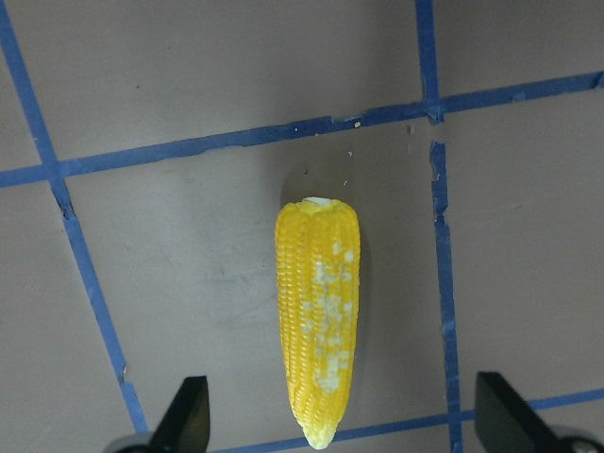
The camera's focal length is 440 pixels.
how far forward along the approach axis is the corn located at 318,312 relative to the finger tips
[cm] 7.6
